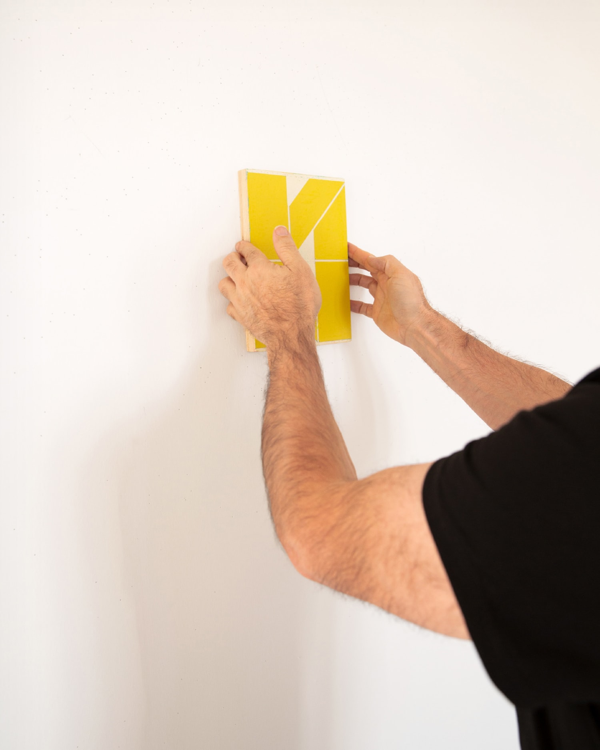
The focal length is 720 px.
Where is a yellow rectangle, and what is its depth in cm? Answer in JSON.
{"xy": [307, 231], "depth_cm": 79.0}
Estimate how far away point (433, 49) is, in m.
0.887
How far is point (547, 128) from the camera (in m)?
1.014
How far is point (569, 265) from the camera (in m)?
1.052
